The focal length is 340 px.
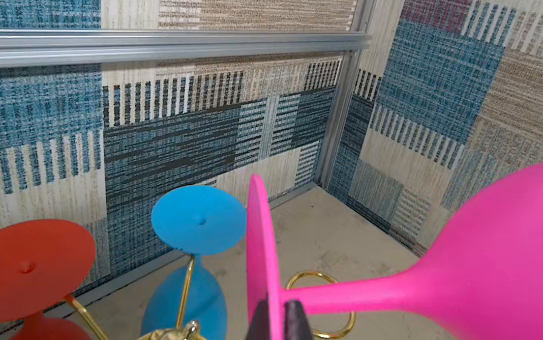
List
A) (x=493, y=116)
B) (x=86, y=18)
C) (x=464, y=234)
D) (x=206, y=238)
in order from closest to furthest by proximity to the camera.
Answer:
(x=464, y=234) → (x=206, y=238) → (x=86, y=18) → (x=493, y=116)

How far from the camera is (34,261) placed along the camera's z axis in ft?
0.745

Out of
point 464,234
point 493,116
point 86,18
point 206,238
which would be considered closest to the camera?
point 464,234

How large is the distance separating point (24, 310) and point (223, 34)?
38.5 cm

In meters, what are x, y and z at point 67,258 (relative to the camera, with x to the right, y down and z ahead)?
(-0.131, 0.051, 0.232)

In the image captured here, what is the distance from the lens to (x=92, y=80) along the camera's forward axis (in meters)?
0.441

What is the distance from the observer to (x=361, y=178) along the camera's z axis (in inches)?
35.35

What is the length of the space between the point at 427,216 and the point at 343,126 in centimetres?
28.4

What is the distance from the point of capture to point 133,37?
391 mm

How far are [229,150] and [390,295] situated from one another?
593mm

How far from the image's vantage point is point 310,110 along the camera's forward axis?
2.675 ft

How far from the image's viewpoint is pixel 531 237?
10.2 centimetres

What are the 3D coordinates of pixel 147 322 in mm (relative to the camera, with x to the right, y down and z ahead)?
(-110, 124, 325)

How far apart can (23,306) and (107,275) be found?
1.458ft

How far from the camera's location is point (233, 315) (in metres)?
0.584

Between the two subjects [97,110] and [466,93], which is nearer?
[97,110]

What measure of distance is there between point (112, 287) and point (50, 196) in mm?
197

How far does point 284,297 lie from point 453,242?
58mm

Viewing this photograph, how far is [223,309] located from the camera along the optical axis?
342mm

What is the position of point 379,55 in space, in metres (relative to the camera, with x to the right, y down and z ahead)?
(0.250, -0.252, 0.764)

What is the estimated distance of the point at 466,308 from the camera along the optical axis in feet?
0.355

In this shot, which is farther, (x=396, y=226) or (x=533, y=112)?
(x=396, y=226)

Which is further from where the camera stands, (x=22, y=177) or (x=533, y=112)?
(x=533, y=112)
